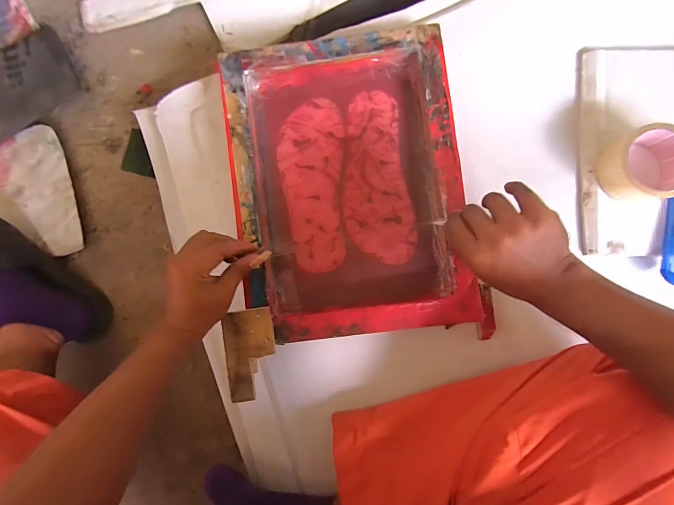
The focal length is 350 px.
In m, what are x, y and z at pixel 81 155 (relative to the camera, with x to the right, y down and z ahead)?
(-0.437, -0.166, 0.595)

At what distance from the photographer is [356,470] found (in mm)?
437

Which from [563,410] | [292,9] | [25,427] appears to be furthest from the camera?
[292,9]

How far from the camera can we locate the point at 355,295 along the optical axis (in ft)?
1.606

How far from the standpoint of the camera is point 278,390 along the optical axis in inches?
19.93

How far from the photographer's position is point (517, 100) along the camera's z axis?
49.6 cm

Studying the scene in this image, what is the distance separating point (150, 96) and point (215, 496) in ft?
2.074

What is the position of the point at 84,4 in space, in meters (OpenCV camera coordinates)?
(-0.428, -0.420, 0.590)

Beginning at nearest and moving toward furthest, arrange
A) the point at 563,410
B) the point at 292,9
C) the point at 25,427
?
the point at 563,410 → the point at 25,427 → the point at 292,9

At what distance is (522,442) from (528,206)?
234mm

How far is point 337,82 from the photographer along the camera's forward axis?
1.650 feet

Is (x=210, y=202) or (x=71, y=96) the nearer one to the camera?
(x=210, y=202)

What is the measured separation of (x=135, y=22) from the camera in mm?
594

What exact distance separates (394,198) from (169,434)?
516 millimetres

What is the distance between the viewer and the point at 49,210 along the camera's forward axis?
58.7cm

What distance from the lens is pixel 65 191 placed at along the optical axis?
577mm

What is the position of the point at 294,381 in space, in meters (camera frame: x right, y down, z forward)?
(-0.063, 0.189, 0.509)

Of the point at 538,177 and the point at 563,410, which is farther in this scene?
the point at 538,177

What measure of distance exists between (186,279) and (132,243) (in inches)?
11.37

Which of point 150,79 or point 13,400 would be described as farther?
point 150,79

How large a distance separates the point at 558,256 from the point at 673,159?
0.879 ft

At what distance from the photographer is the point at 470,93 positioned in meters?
0.508

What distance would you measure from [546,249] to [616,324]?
0.081 metres
